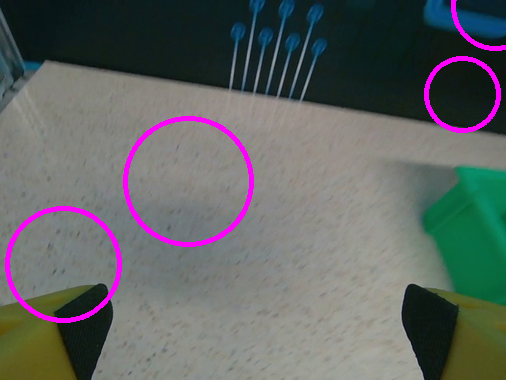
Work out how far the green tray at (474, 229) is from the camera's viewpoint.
29.7 centimeters
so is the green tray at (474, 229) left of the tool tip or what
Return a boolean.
False
